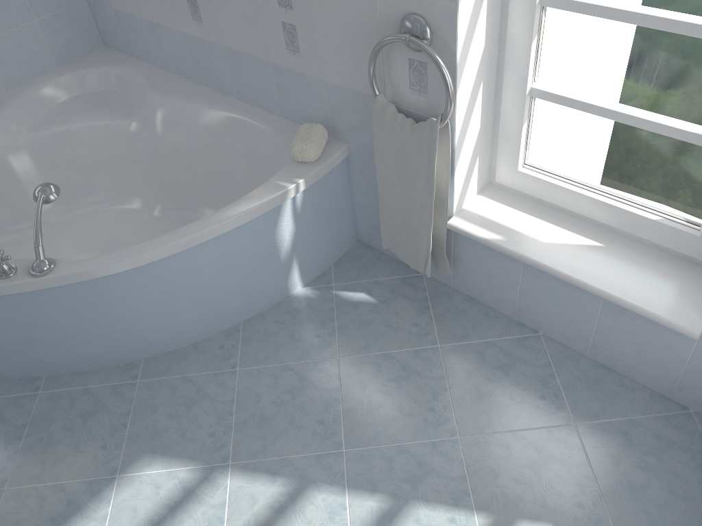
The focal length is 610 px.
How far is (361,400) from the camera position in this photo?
1.87 metres

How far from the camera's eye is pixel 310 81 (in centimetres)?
202

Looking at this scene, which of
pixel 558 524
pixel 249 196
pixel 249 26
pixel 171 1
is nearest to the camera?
pixel 558 524

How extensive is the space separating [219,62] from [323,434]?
143cm

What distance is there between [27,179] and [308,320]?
4.61 ft

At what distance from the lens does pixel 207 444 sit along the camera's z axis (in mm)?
1815

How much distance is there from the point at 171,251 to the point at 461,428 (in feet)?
3.30

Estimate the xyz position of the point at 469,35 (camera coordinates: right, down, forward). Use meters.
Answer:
(0.30, -0.59, 1.56)

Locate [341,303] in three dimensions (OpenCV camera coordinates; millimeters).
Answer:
(-35, 145, 2165)

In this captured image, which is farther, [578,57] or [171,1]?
[171,1]

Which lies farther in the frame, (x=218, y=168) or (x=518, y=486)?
(x=218, y=168)

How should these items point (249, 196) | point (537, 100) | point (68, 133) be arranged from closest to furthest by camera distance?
point (537, 100) → point (249, 196) → point (68, 133)

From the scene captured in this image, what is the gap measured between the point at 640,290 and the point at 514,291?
1.32 ft

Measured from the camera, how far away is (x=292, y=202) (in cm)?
199

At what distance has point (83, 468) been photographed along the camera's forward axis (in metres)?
1.80

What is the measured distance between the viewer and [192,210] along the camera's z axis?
2.56 m

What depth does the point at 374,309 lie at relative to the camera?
83.9 inches

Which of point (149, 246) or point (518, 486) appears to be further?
point (149, 246)

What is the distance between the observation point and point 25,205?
2.58 metres

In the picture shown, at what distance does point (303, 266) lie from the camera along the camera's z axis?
2188 millimetres

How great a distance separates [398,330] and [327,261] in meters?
0.41

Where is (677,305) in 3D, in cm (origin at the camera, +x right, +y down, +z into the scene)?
(85, 11, 159)

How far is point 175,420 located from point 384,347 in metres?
0.70
